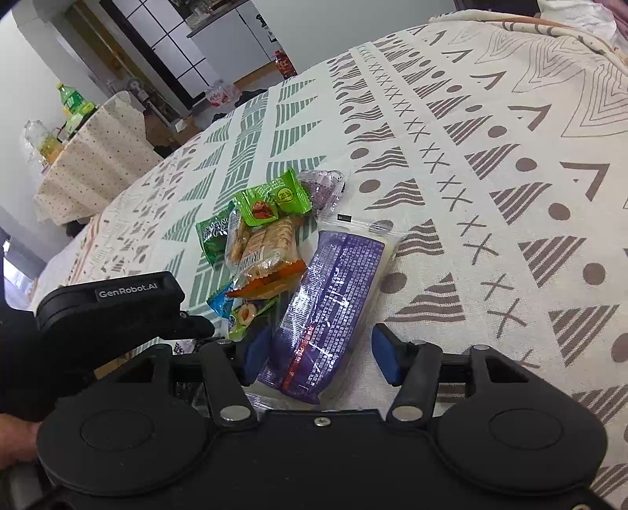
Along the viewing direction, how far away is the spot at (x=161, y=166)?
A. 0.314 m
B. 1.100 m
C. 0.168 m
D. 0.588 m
D
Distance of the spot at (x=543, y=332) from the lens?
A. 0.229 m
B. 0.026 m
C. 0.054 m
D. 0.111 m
D
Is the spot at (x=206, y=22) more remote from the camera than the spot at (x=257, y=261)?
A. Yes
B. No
A
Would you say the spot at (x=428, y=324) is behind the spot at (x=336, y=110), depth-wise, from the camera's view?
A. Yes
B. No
B
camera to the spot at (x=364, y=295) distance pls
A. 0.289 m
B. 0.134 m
B
